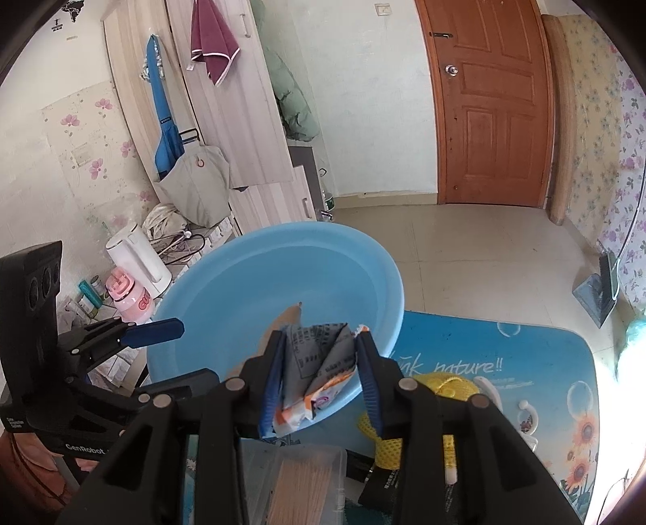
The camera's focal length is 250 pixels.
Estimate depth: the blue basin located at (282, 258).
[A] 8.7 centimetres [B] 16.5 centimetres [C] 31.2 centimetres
C
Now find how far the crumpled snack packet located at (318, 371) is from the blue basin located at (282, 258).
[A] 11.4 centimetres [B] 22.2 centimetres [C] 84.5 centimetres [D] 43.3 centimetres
B
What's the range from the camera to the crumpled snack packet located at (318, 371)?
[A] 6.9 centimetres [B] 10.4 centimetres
B
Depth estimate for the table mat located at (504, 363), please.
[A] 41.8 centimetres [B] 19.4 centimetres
B
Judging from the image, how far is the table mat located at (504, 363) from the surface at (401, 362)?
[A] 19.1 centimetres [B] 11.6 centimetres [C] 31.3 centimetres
B
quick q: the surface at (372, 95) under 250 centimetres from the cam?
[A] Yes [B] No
A
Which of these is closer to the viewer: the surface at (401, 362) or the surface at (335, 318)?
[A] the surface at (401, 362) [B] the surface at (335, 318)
A
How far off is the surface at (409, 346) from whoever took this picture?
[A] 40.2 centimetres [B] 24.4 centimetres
B
